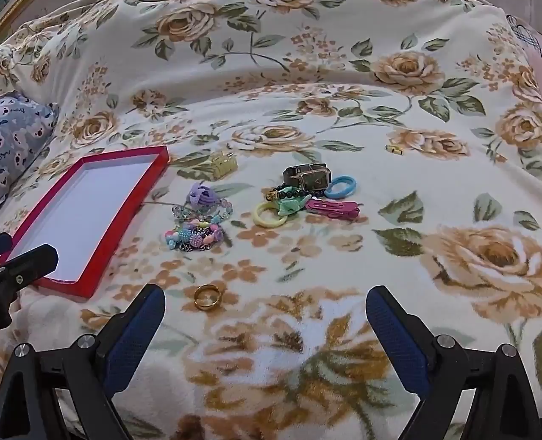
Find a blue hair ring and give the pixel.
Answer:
(339, 187)

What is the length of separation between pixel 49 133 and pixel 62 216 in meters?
0.579

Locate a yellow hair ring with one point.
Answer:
[270, 214]

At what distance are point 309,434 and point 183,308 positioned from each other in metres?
0.136

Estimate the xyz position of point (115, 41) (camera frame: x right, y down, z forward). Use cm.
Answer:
(-43.7, -50.4, 51.2)

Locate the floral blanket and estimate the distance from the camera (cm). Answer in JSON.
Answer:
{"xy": [343, 71], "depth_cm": 53.7}

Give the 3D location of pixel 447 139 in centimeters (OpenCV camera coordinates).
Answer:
(32.8, -14.6, 38.5)

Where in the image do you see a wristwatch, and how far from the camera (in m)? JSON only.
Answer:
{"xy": [307, 176], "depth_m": 0.300}

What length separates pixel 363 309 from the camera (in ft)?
0.589

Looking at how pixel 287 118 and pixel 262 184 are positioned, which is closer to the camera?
pixel 262 184

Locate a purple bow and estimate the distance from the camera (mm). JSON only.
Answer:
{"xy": [200, 194], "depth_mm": 306}

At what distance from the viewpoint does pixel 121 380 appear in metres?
0.065

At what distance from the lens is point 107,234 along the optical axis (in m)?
0.256

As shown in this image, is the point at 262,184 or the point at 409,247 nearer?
the point at 409,247

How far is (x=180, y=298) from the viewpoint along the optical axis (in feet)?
0.666

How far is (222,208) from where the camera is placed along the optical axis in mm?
308

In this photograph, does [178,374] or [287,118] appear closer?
[178,374]

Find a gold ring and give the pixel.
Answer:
(208, 296)

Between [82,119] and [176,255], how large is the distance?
26.55 inches

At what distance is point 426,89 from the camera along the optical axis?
19.30 inches

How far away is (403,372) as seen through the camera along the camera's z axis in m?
0.073

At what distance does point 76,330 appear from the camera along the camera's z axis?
17.0cm

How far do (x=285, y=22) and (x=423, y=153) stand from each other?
1.519 ft
